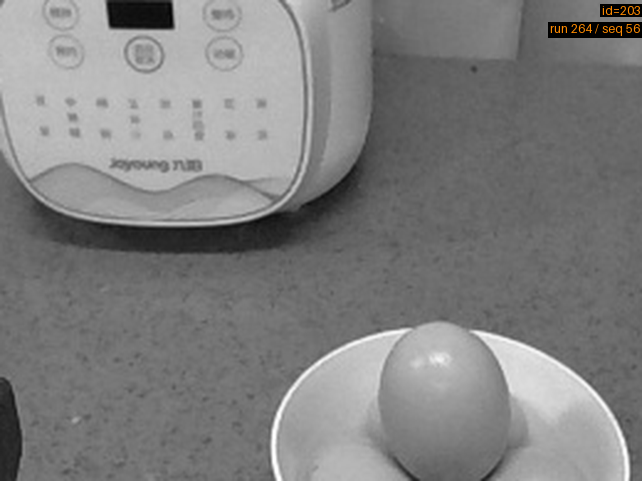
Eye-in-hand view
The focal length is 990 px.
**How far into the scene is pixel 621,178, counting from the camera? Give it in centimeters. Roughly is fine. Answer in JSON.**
{"answer_cm": 57}

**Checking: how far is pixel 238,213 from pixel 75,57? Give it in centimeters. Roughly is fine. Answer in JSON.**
{"answer_cm": 11}

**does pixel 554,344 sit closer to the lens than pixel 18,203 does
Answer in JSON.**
{"answer": true}

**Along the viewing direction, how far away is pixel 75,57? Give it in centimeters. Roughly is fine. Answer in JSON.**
{"answer_cm": 44}

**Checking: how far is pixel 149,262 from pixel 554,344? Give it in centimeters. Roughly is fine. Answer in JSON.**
{"answer_cm": 20}

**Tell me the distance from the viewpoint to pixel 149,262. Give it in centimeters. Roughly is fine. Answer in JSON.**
{"answer_cm": 50}

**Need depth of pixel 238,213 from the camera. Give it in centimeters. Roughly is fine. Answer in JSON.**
{"answer_cm": 49}

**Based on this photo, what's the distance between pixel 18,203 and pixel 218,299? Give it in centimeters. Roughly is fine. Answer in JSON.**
{"answer_cm": 15}

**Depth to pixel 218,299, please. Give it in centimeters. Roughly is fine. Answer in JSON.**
{"answer_cm": 48}

